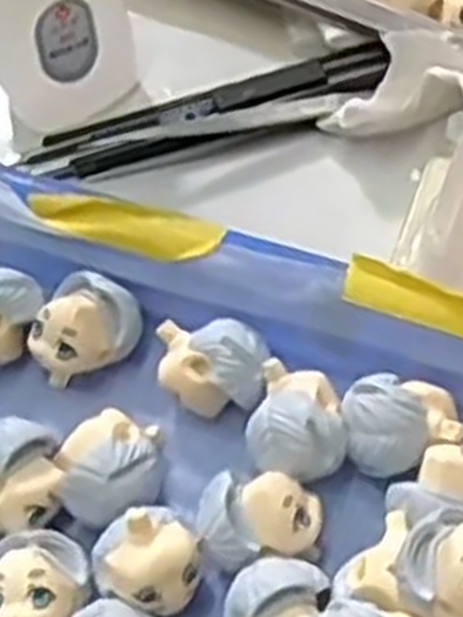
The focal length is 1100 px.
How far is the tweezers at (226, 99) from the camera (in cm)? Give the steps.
Edge pixels: (24, 169), (390, 61)
Physical size across the view: about 11.7 cm
Size in pixels = sqrt((390 - 24)^2 + (169 - 61)^2) = 382 px
Distance from the camera = focal length * physical size / size in pixels = 1100 * 11.7 / 382 = 33.7 cm
